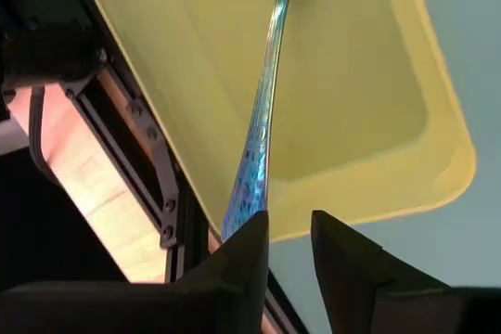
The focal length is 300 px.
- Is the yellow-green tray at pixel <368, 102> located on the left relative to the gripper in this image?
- No
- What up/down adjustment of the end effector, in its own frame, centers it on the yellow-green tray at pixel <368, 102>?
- Up 3.3cm
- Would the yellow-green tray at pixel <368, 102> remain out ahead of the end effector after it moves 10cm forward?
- No
